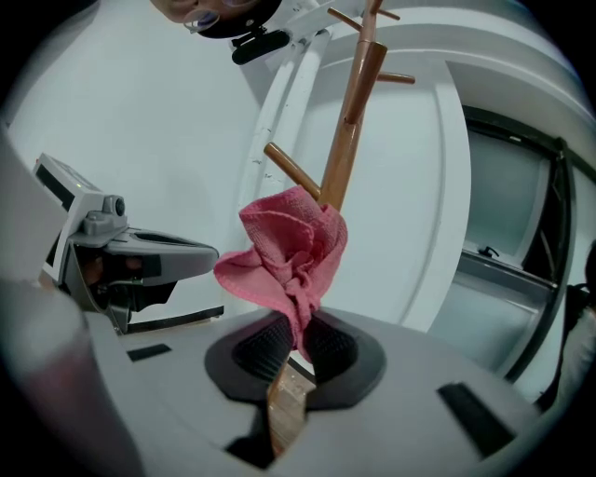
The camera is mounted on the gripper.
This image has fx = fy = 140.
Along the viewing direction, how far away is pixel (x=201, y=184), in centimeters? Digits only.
51.1
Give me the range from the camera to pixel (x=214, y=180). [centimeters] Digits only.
53.8
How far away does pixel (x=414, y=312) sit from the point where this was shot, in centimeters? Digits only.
32.0
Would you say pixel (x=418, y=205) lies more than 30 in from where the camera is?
no
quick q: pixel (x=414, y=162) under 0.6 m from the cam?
yes
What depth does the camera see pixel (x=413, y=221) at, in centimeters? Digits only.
33.5
